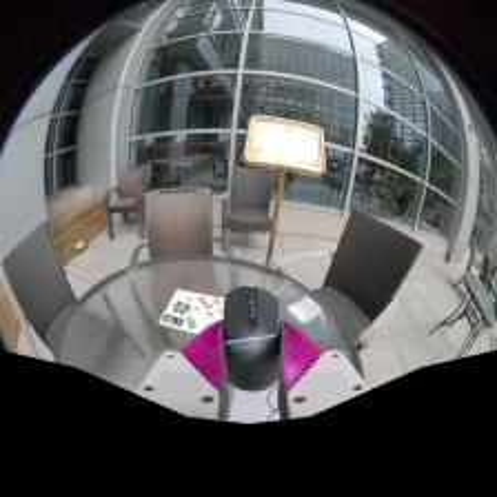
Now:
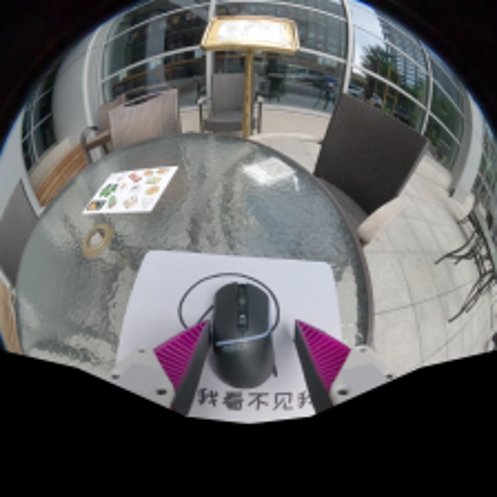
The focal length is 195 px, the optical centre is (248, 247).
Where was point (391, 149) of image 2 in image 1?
[390, 261]
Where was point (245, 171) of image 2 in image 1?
[290, 311]
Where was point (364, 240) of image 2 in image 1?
[363, 345]
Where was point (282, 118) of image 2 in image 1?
[293, 216]
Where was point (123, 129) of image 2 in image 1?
[158, 217]
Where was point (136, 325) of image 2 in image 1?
[240, 411]
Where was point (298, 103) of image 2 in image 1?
[308, 199]
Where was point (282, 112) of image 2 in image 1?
[294, 209]
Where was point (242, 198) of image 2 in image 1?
hidden
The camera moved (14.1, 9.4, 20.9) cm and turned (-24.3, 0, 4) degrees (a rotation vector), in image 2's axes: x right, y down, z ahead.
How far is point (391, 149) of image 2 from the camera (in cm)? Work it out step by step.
In image 1: (390, 261)
Lens distortion: too large to triangulate
Estimated depth ≈ 58.7 cm
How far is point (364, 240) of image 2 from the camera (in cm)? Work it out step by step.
In image 1: (363, 345)
Lens distortion: too large to triangulate
Estimated depth ≈ 44.2 cm
